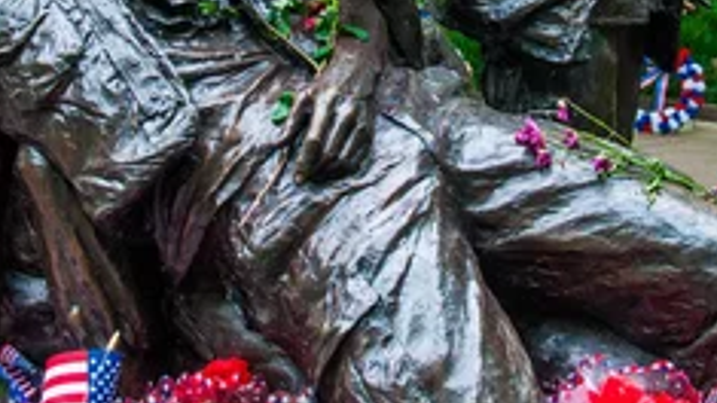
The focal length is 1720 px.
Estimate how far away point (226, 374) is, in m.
3.141
